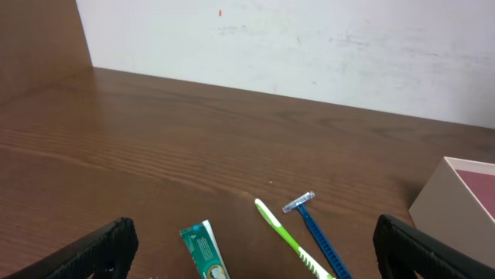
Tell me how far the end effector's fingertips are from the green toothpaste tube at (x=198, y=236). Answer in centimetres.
18.9 centimetres

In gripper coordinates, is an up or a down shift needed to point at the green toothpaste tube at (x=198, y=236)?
down

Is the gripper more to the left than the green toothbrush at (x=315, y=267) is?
yes

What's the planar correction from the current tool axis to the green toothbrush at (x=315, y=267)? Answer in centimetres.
right by 6.5 centimetres / down by 14.8 centimetres

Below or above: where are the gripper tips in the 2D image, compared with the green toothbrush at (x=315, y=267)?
above

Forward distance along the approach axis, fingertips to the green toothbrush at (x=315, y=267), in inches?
3.7 inches

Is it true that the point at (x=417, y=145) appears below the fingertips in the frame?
no

